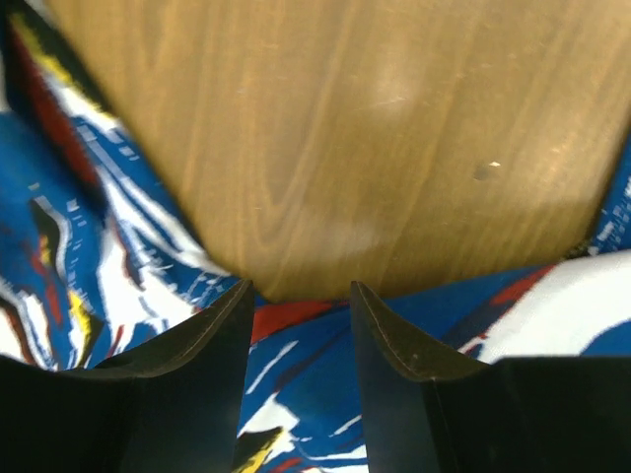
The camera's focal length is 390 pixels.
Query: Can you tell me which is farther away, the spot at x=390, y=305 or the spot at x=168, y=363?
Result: The more distant is the spot at x=390, y=305.
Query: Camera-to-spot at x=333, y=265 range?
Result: Estimated at 20.2cm.
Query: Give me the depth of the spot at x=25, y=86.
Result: About 19.3cm.
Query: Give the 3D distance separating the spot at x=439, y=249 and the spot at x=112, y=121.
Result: Straight line: 17.4cm.
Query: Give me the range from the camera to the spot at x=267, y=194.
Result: Estimated at 19.7cm.
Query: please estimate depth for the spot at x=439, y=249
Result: Roughly 18.4cm.
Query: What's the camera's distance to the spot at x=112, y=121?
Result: I'd say 19.3cm.
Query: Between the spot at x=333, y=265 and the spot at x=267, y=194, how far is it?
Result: About 5.0cm, straight-line.
